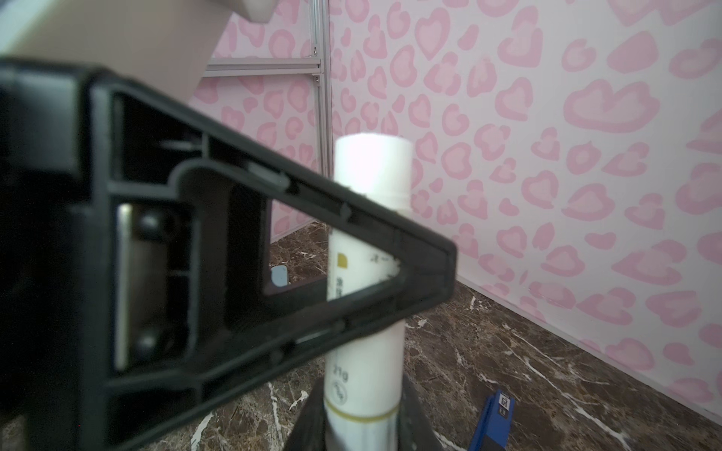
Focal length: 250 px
Question: Could you estimate how far the blue stapler at 493,416 is from the camera? A rough figure will do.
Answer: Approx. 13 inches

Question: Pixel 517,99 closer than the white glue stick at 371,176? Write 1 for yes and 0 for no.
Answer: 0

Question: Looking at this photo, what's the depth of pixel 635,153? A rough figure will do.
Answer: Approx. 14 inches

Question: Work out whether pixel 447,215 or pixel 496,195 is the more distant one.
Answer: Pixel 447,215

Question: Work out how far pixel 163,61 is from the camera's viewpoint. A rough figure will do.
Answer: Approx. 3 inches

Question: From the camera, how far is pixel 316,119? A rough figure will do.
Answer: Approx. 29 inches

